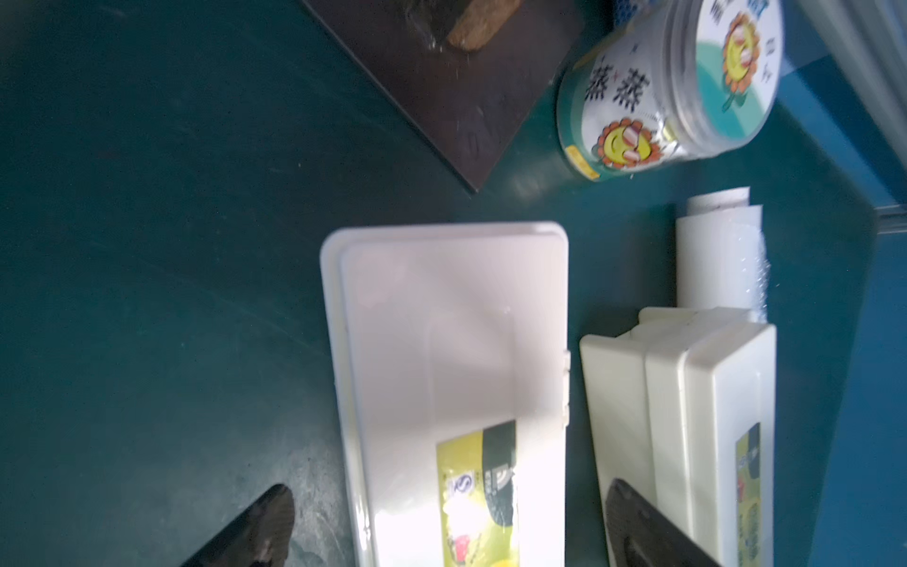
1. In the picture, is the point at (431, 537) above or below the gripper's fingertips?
In the picture, the point at (431, 537) is below the gripper's fingertips.
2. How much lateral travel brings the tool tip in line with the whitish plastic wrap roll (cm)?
The side-to-side move that centers the gripper on the whitish plastic wrap roll is 20.6 cm right.
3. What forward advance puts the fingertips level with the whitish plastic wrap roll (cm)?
Ignoring sideways offset, the whitish plastic wrap roll is ahead of the fingertips along the tool axis by 16.2 cm.
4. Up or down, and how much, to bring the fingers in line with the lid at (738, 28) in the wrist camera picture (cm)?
In the wrist view, the vertical jog that puts the tool tip in line with the lid at (738, 28) is 12.9 cm up.
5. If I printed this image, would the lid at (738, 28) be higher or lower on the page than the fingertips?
In the image, the lid at (738, 28) appears higher than the fingertips.
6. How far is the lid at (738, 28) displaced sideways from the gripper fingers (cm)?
For the fingers to line up with the lid at (738, 28), the hand should shift 13.6 cm right.
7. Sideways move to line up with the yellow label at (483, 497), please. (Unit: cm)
The left/right displacement of the yellow label at (483, 497) relative to the tool tip is 1.2 cm right.
